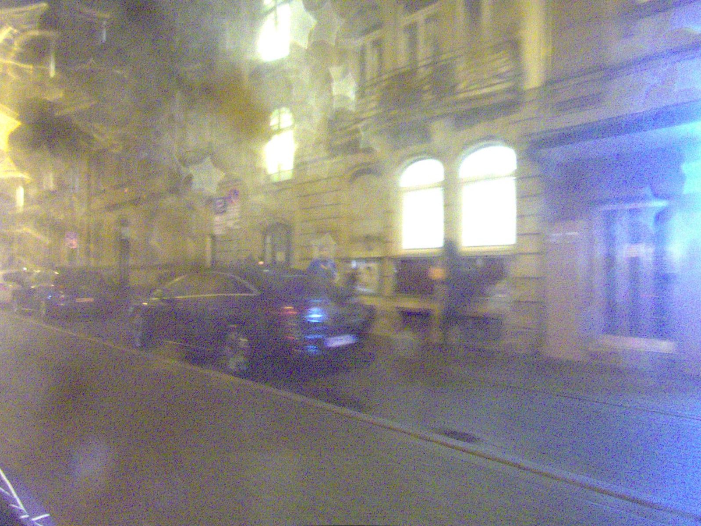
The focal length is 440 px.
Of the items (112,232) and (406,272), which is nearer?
(406,272)

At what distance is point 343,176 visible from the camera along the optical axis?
10.1 m

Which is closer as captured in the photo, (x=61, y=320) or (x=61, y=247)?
(x=61, y=320)

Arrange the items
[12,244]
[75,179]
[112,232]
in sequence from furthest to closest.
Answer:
[12,244]
[75,179]
[112,232]

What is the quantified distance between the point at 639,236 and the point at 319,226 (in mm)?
6511

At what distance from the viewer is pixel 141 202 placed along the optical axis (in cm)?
1728

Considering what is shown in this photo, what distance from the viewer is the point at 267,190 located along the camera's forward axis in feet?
39.5

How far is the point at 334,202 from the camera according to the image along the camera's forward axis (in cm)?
1027

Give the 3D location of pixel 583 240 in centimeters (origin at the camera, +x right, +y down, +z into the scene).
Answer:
(355, -34, 664)

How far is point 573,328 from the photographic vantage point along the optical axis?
6650 millimetres

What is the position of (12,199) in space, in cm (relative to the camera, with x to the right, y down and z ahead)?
(-2505, -458, 3242)

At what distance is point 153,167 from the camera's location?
17533 millimetres

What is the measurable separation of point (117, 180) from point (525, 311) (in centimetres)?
1837

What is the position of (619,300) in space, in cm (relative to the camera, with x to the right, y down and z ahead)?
(409, 55, 663)

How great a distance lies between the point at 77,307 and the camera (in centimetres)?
1310

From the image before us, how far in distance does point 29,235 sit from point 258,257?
25.0 meters

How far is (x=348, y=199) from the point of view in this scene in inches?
402

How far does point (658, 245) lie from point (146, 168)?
672 inches

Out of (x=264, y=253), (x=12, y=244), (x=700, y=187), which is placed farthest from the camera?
(x=12, y=244)

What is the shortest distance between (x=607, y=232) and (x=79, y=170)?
978 inches

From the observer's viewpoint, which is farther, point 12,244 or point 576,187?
point 12,244

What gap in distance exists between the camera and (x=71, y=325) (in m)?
12.0

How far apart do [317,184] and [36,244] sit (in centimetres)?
2692
